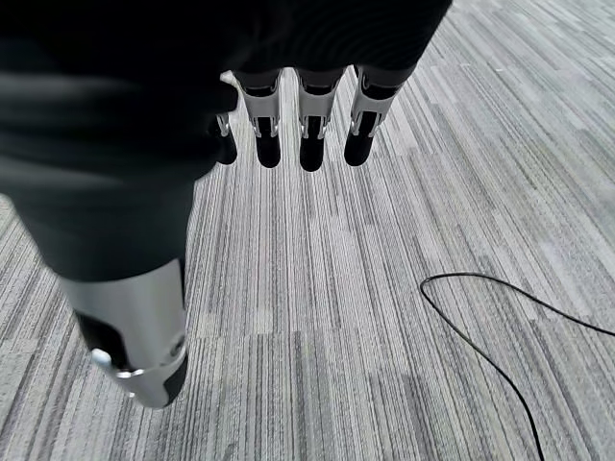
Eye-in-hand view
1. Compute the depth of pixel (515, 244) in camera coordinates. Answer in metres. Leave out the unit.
0.626
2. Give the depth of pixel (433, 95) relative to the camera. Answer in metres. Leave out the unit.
0.936
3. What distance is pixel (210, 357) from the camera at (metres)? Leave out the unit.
0.535
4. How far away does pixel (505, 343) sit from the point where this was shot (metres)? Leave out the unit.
0.517
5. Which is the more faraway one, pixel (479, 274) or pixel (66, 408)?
pixel (479, 274)
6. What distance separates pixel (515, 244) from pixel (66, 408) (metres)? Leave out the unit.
0.884
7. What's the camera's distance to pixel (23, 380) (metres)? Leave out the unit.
0.521
